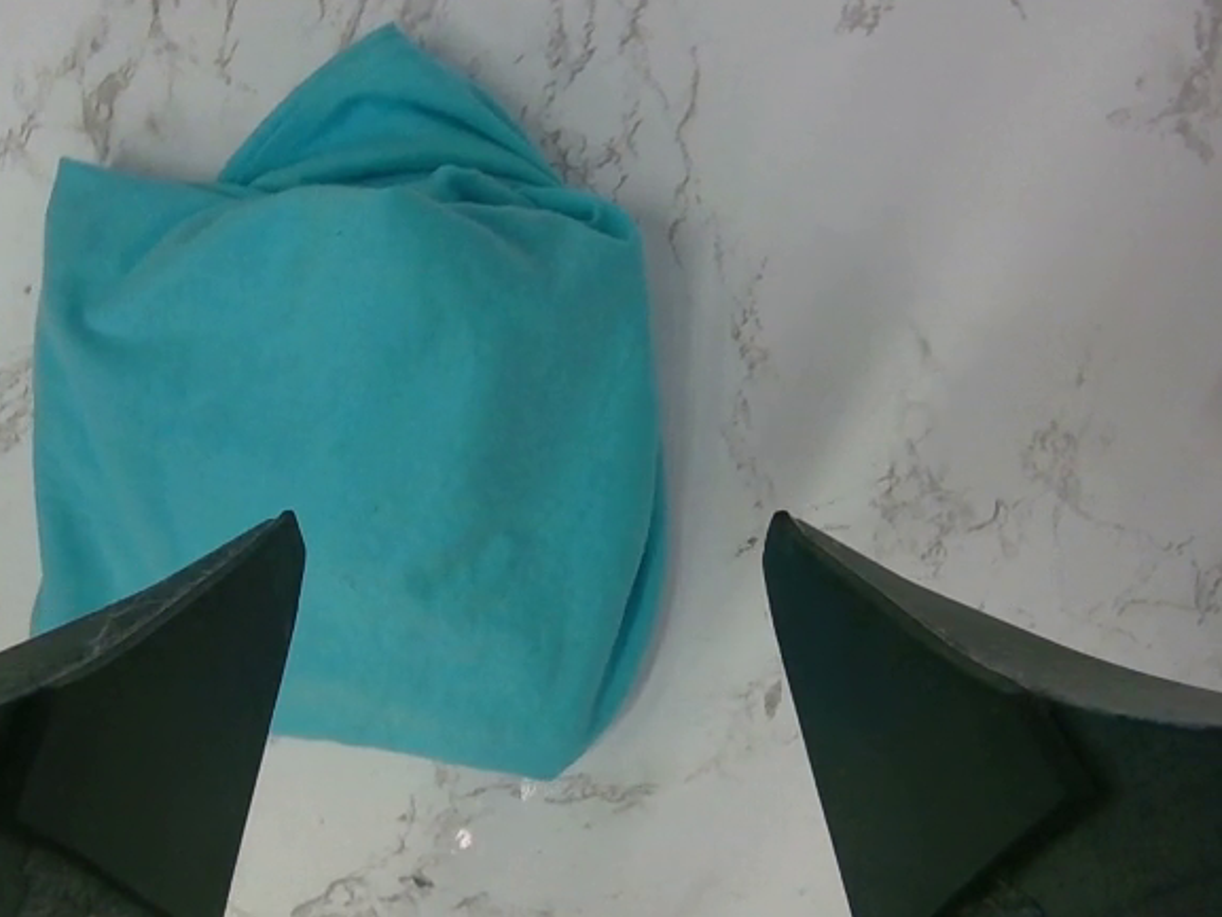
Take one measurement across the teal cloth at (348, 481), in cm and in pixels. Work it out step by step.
True span ≈ 22.7 cm
Edges: (348, 49), (348, 742)
Span in pixels = 742 − 49 = 693 px
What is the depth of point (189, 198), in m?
0.267
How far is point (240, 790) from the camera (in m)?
0.121
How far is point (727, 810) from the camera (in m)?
0.293
